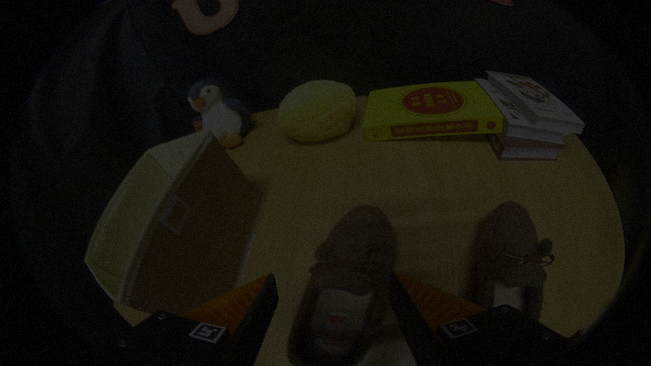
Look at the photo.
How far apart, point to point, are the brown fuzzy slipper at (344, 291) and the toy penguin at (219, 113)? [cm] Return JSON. {"result_cm": 53.0}
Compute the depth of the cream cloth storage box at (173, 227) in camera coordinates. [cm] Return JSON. {"result_cm": 19.2}
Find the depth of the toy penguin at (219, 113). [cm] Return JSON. {"result_cm": 49.2}
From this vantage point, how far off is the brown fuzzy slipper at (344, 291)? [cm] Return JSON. {"result_cm": 17.2}
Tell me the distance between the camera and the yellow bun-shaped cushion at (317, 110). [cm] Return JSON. {"result_cm": 38.4}
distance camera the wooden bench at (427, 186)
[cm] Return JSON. {"result_cm": 30.9}
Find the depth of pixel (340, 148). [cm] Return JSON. {"result_cm": 42.6}
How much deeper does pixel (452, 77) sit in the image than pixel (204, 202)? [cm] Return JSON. {"result_cm": 23.1}
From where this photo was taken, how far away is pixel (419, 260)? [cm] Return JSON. {"result_cm": 23.9}
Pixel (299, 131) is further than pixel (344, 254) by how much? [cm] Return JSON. {"result_cm": 21.6}
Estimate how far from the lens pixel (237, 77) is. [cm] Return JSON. {"result_cm": 68.2}
